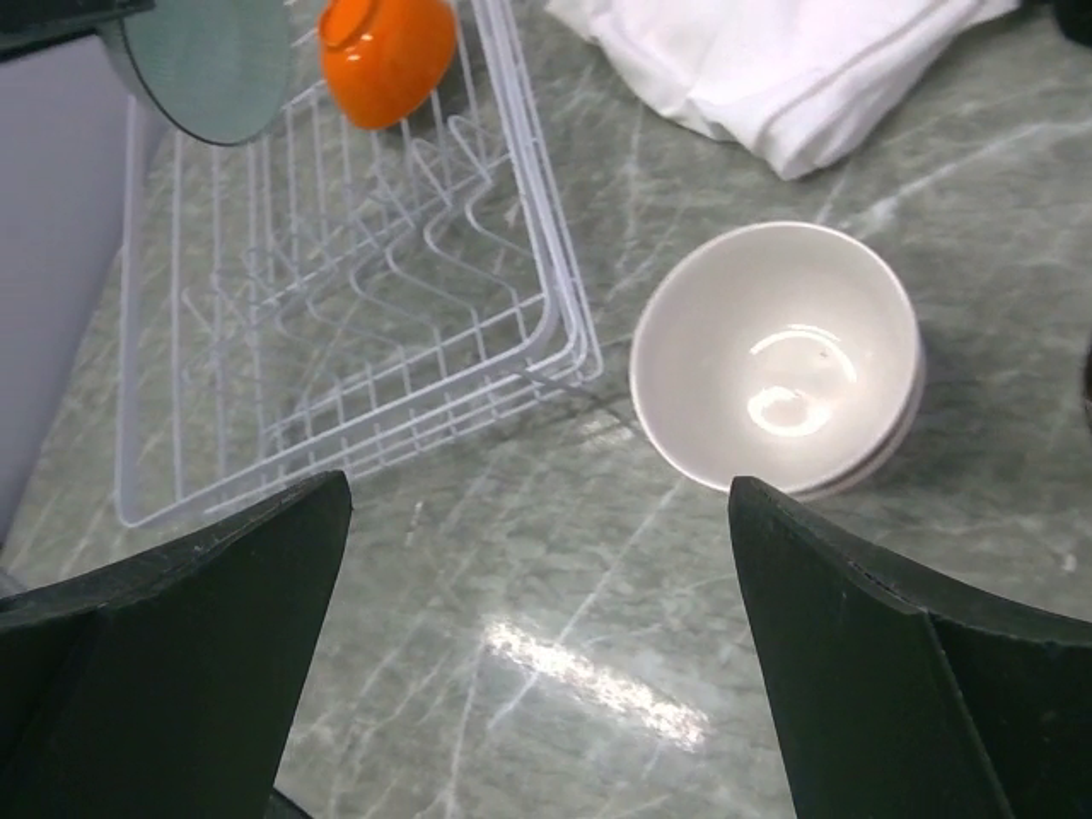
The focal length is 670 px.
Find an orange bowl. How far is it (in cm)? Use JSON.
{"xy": [388, 50], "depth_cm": 46.8}
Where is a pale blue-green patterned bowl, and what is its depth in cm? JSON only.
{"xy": [210, 60], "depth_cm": 35.2}
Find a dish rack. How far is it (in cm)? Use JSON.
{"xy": [347, 297], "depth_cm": 52.2}
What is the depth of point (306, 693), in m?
0.447
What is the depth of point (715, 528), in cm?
34.8
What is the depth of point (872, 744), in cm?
8.0
